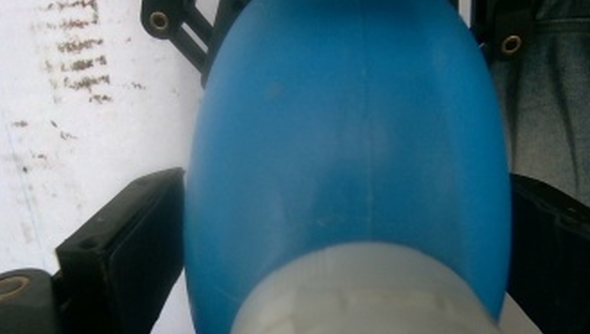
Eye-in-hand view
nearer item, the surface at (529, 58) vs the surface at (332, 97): The surface at (332, 97)
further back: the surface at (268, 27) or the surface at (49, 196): The surface at (49, 196)
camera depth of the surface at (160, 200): 9 centimetres
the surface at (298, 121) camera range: 7 centimetres
